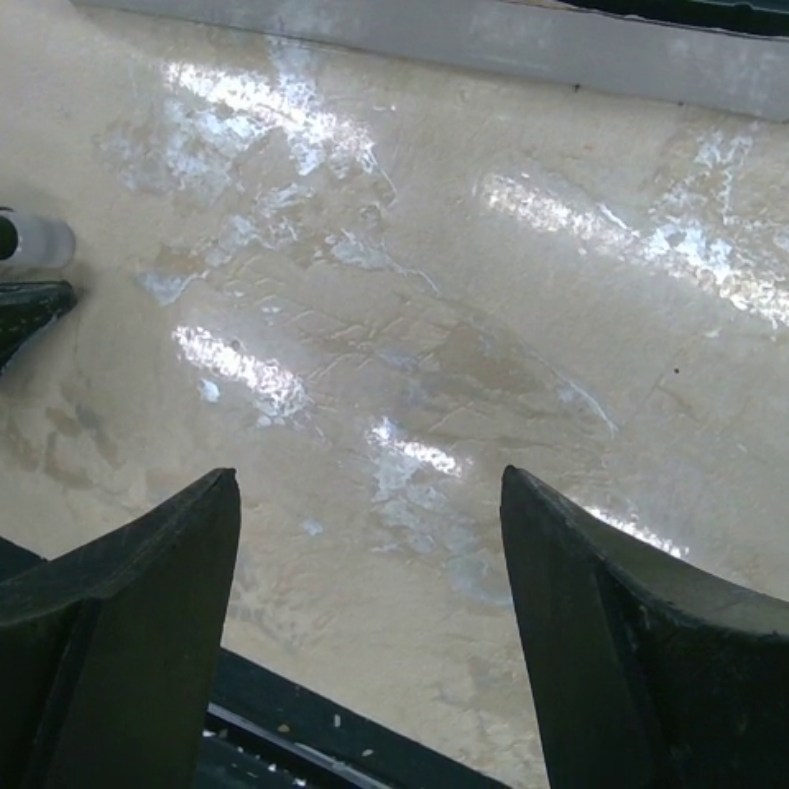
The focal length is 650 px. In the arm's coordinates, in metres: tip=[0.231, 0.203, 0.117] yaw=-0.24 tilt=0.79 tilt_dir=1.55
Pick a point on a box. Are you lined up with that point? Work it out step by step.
Box: pixel (543, 40)
Where the gripper would land, going straight down: (429, 422)
Offset right in the image ≈ 0.038 m
Offset up in the image ≈ 0.122 m
Image right, in the arm's axes = (cos(yaw), sin(yaw)) = (cos(-0.24), sin(-0.24)) = (0.971, -0.238)
Image up, in the arm's axes = (-sin(yaw), cos(yaw)) = (0.238, 0.971)
Move = offset right × image right + offset up × image up = 0.038 × (0.971, -0.238) + 0.122 × (0.238, 0.971) = (0.066, 0.109) m
New position = tip + move = (0.231, 0.203) + (0.066, 0.109) = (0.297, 0.312) m
Length of the move = √(0.066² + 0.109²) = 0.127 m
Lined up (within 0.02 m)? 0.127 ≥ 0.02, so no
